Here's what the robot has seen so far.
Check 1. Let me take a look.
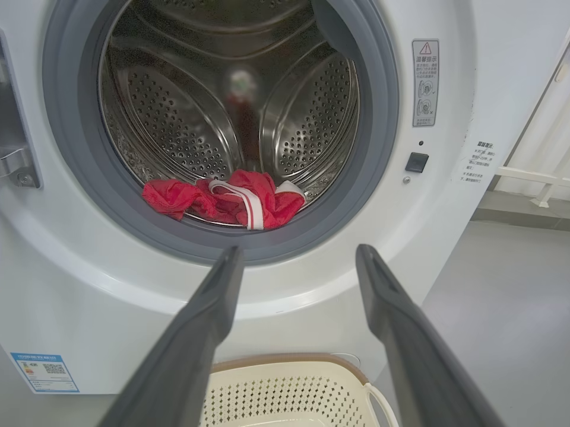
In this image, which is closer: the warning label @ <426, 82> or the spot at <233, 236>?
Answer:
The warning label @ <426, 82>.
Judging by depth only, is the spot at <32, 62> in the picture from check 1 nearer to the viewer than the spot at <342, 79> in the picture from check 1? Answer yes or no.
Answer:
Yes.
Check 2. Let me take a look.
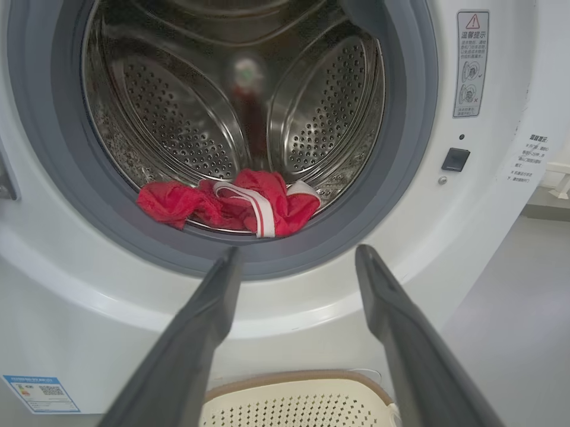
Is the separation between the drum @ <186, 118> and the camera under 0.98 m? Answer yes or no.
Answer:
Yes.
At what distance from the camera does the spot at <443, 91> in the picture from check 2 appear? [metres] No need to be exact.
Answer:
0.25 m.
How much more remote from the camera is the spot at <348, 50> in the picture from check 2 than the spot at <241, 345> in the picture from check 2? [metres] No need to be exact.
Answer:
0.16 m.
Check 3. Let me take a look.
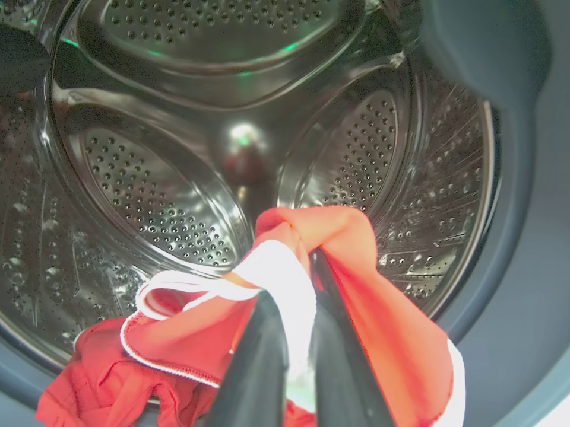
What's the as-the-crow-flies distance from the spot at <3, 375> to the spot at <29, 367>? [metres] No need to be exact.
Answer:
0.02 m.
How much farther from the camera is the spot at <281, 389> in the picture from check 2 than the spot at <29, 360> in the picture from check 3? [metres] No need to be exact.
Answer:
0.21 m.
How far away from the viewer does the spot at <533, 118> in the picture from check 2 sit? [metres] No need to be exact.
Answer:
0.24 m.
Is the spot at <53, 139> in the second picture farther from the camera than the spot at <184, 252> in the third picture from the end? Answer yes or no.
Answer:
No.
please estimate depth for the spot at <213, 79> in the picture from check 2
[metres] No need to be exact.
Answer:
0.56 m.
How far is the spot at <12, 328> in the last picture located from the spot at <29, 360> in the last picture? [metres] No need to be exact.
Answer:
0.03 m.
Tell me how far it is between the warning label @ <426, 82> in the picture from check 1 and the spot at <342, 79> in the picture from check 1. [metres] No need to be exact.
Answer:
0.35 m.
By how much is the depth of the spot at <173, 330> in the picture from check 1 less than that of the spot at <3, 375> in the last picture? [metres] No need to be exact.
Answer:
0.11 m.
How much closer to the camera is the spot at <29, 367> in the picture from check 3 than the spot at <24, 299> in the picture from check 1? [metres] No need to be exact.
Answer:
0.16 m.
